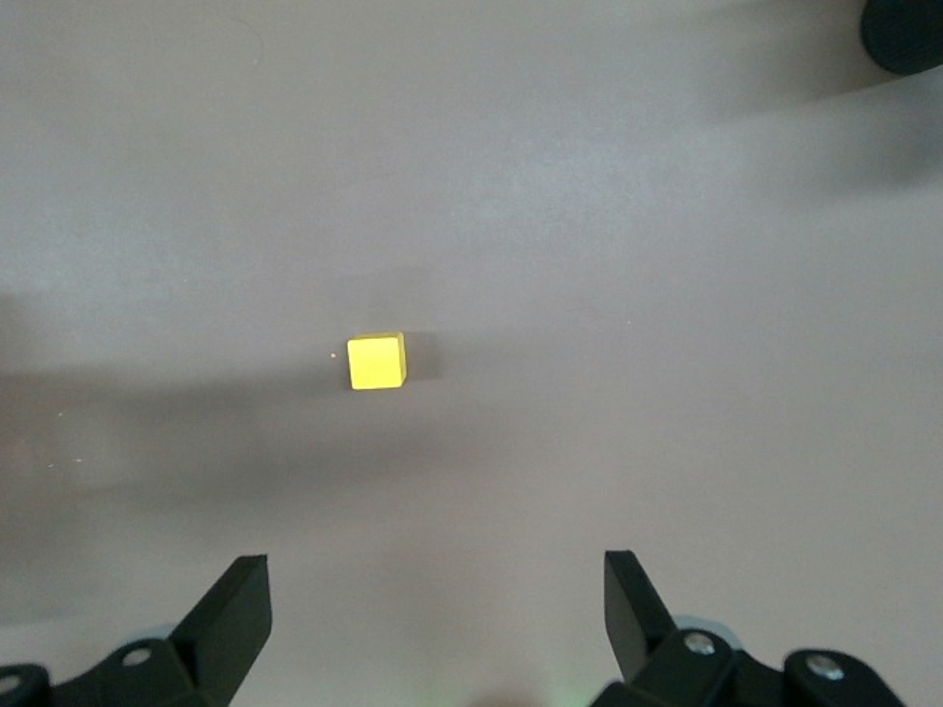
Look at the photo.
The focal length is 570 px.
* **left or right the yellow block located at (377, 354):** left
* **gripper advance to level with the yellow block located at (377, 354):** 0.391 m
